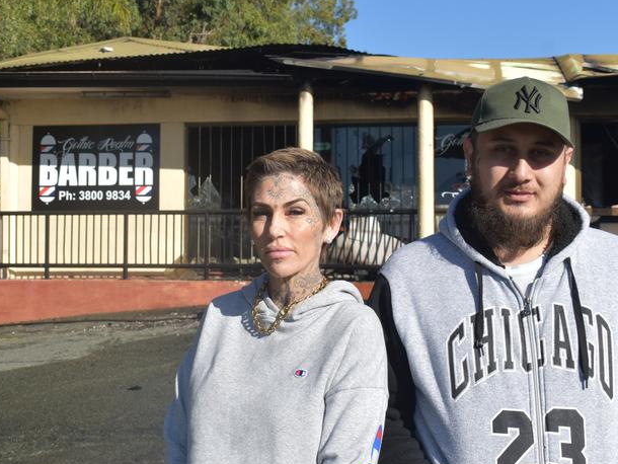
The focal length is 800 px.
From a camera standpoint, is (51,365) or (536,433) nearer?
(536,433)

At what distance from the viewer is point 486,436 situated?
2.19 metres

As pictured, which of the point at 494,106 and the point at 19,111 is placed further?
the point at 19,111

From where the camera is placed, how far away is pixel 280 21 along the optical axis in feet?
98.3

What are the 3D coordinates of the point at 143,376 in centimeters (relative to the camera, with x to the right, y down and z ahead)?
(-161, 140, 773)

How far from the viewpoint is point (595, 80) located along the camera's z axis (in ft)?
37.0

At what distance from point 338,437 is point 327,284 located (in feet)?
1.65

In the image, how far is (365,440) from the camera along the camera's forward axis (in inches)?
80.0

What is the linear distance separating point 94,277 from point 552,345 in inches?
471

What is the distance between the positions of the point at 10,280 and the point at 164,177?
3047 mm

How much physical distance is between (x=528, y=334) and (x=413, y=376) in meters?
0.35

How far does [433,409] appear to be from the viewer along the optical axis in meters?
2.26

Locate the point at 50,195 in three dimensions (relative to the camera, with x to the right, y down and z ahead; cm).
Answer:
(-462, -66, 1422)

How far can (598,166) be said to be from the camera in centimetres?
1322

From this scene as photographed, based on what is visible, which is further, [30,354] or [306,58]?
[306,58]

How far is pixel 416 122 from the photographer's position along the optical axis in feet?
43.0

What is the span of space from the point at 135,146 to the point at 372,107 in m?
4.21

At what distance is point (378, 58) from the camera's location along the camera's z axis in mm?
11345

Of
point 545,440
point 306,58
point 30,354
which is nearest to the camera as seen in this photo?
point 545,440

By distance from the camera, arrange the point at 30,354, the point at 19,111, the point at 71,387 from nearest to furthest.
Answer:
1. the point at 71,387
2. the point at 30,354
3. the point at 19,111

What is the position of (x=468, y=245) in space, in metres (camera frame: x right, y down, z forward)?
(0.49, 0.04, 2.43)

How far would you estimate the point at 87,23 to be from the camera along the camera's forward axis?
23347mm

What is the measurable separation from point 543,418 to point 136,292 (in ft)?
34.6
